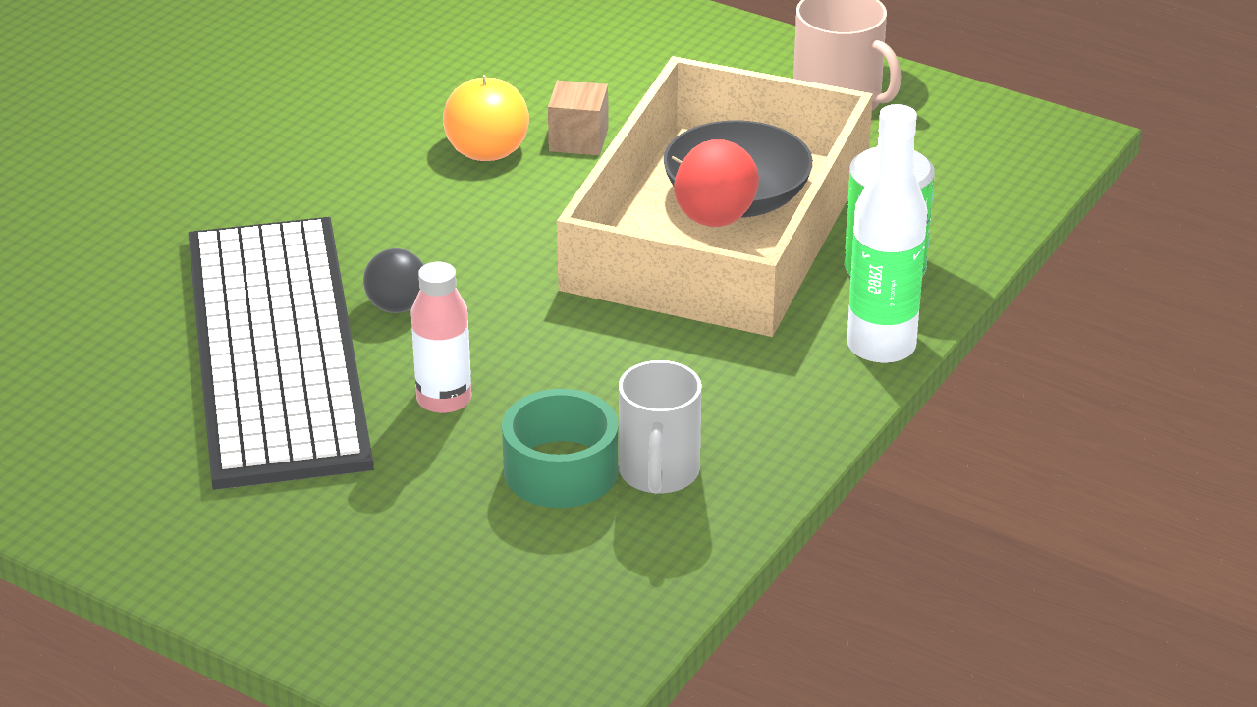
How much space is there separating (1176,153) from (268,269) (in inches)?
87.49

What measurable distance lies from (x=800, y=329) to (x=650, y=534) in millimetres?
302

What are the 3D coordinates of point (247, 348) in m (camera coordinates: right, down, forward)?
(-0.325, -0.005, 2.177)

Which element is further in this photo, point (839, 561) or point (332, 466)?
point (839, 561)

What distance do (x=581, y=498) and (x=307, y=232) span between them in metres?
0.444

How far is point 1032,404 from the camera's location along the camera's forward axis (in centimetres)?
360.0

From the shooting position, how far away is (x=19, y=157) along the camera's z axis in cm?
244.9

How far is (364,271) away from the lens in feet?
7.314

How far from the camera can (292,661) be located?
189.6 centimetres

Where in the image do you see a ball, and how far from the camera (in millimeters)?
(393, 280), 2208 millimeters

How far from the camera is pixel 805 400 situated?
2.146m

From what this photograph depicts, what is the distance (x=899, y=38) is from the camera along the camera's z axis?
4.415 meters

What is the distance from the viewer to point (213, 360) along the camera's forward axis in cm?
216.3

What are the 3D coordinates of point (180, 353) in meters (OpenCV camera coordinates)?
(-0.386, 0.000, 2.199)

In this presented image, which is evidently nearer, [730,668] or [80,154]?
[80,154]

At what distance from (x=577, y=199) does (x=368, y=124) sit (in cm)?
33.2

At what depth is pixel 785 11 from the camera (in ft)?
14.738

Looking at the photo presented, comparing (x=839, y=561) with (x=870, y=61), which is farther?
(x=839, y=561)

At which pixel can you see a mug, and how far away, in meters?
[659, 426], 2.000 meters
